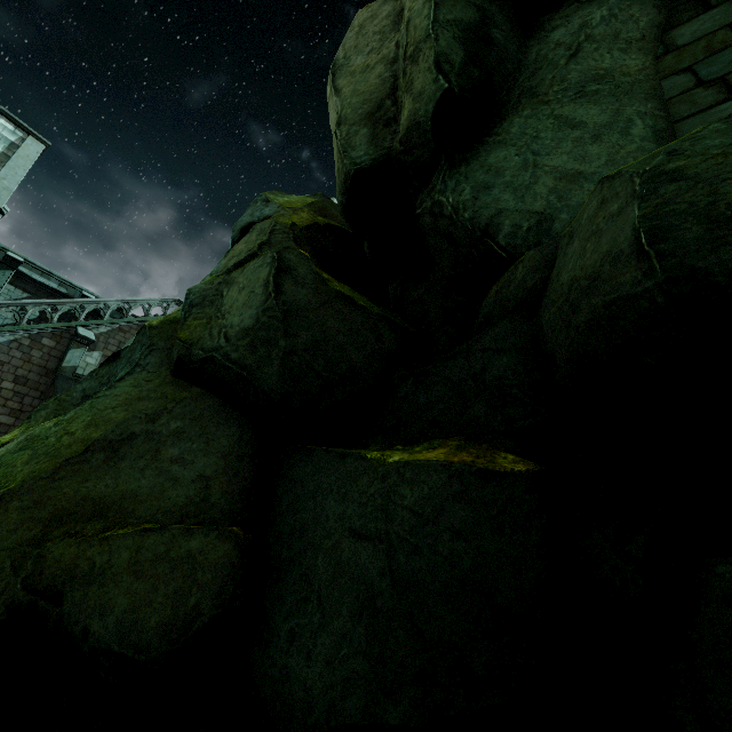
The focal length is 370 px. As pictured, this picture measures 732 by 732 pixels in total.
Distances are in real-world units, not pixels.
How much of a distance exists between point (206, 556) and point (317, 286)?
3409mm

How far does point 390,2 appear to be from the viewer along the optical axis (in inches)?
300

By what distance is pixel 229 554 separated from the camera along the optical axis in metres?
3.56

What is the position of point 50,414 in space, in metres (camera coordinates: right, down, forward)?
(-5.23, 0.81, 6.07)

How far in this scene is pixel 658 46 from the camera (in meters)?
4.89

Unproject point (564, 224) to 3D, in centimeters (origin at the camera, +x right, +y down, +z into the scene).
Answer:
(222, -158, 410)

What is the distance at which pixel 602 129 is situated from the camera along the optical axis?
14.8 feet

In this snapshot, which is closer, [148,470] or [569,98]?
[148,470]

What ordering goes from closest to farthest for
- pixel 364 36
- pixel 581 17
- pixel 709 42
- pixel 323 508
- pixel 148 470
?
pixel 323 508 < pixel 148 470 < pixel 709 42 < pixel 581 17 < pixel 364 36

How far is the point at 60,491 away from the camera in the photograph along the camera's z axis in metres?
3.81

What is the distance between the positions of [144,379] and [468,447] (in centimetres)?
441

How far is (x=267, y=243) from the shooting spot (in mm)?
6184

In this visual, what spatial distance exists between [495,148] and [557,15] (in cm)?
323

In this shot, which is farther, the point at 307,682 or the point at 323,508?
the point at 323,508

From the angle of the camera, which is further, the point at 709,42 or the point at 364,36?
the point at 364,36

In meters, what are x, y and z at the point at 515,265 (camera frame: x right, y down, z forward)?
(1.68, -1.12, 4.11)

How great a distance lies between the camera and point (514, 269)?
4.09m

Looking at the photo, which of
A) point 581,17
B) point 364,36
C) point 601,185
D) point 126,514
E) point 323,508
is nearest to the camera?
point 601,185

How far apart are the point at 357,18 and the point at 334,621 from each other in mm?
10919

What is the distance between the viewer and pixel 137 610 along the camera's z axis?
3.16m

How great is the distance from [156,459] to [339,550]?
8.57 feet

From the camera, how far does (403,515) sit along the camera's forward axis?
2762mm

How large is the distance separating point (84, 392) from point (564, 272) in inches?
292
